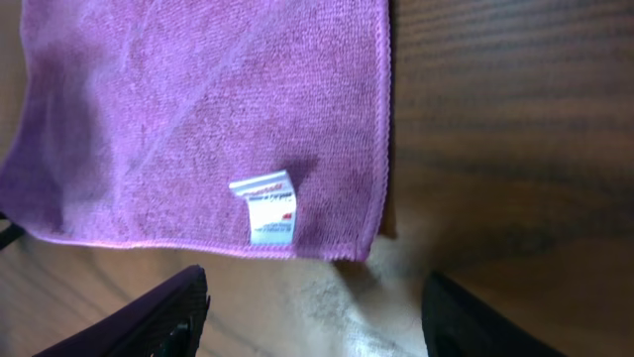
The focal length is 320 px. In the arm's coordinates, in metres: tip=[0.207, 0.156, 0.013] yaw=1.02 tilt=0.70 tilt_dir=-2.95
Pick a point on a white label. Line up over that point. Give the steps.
White label: at (264, 207)
Going straight down, the gripper lands at: (348, 277)
Offset right in the image ≈ -0.033 m
Offset up in the image ≈ 0.025 m
Image right, in the arm's axes = (cos(yaw), sin(yaw)) = (cos(1.02), sin(1.02)) = (0.523, 0.852)
Image up, in the arm's axes = (-sin(yaw), cos(yaw)) = (-0.852, 0.523)
Move = offset right × image right + offset up × image up = -0.033 × (0.523, 0.852) + 0.025 × (-0.852, 0.523) = (-0.039, -0.015) m
Target = tip + move = (0.207, 0.156) + (-0.039, -0.015) = (0.168, 0.141) m
Distance to move = √((-0.039)² + (-0.015)²) = 0.042 m
Lined up to begin with (within 0.02 m)? 0.042 ≥ 0.02, so no
